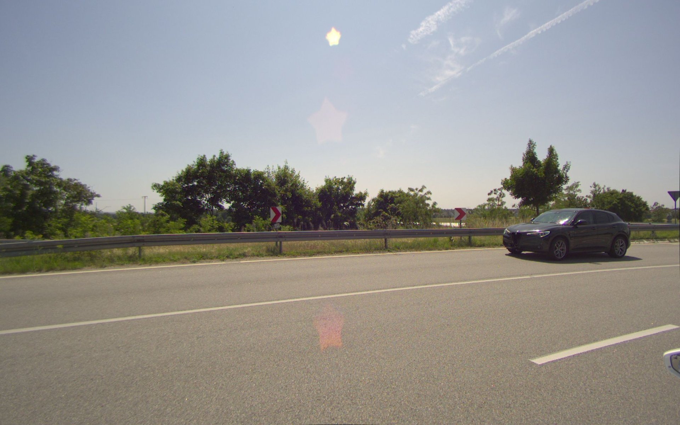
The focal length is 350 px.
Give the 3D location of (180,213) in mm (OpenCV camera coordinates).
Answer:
(-11837, -96, 25409)

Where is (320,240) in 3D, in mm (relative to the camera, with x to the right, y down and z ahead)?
(-901, 996, 14236)

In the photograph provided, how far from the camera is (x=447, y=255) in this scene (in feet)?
36.4

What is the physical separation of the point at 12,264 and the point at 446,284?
935cm

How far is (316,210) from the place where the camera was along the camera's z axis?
103 feet

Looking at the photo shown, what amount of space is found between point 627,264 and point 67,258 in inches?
598

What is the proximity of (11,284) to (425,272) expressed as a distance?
325 inches

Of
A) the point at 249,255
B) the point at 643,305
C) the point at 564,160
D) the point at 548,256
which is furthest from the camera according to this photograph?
the point at 564,160

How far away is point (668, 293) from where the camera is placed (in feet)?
21.8

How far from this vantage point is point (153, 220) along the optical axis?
72.4 ft

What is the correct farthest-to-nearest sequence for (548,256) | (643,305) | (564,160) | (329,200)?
(329,200)
(564,160)
(548,256)
(643,305)

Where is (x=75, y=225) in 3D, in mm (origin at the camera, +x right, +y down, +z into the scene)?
(-14364, 521, 18771)

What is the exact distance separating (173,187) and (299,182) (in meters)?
10.4

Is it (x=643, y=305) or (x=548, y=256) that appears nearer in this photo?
(x=643, y=305)

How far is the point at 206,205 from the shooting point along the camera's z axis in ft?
91.0

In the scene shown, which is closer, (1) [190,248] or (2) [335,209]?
(1) [190,248]

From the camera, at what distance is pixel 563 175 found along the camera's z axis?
27.6 m

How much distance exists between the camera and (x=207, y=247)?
36.4ft

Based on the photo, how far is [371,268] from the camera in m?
8.79

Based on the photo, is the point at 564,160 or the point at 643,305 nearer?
the point at 643,305

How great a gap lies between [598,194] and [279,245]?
284 feet

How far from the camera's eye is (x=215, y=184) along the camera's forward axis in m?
30.4

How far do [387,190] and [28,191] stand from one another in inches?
1170
